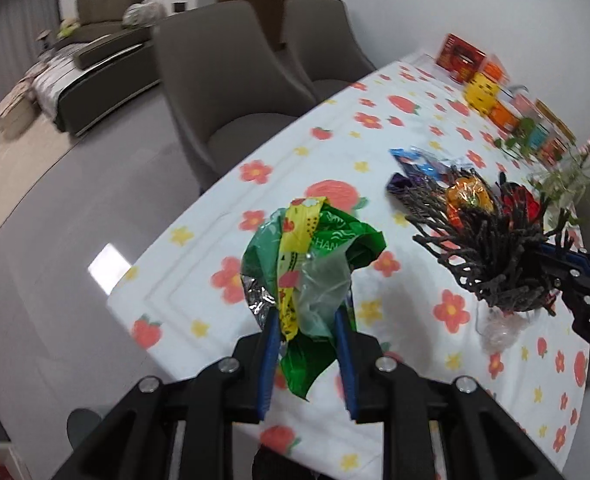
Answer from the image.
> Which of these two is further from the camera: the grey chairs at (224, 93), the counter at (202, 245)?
grey chairs
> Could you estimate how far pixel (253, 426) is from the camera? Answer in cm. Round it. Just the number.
20
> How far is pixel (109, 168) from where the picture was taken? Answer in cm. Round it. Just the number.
125
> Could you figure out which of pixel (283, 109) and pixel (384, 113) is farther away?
pixel (283, 109)
